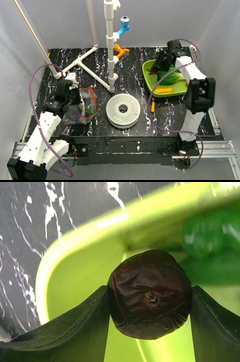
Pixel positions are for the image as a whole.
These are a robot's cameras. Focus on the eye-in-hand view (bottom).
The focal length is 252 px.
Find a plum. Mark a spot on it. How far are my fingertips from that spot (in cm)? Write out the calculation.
Where the fingertips would meet: pixel (150, 289), depth ~ 14.9 cm
Plum: pixel (148, 284), depth ~ 12.9 cm
Ahead = object depth - fingertip depth = 12.9 - 14.9 = -2.0 cm
Right of the fingertips ~ -0.1 cm
Down from the fingertips ~ -0.5 cm
Straight-line distance = sqrt(ahead**2 + right**2 + down**2) = sqrt((-2.0)**2 + (-0.1)**2 + (-0.5)**2) = 2.1 cm
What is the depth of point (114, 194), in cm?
19.3
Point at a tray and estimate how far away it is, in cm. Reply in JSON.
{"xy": [76, 269], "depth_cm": 15.1}
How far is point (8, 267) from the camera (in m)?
0.296
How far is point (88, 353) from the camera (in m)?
0.090
